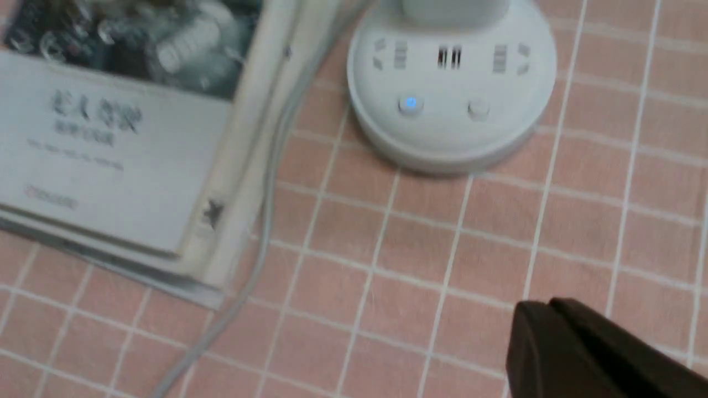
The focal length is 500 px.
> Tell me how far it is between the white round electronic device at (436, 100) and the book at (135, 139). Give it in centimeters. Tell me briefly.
About 19.5cm, straight-line.
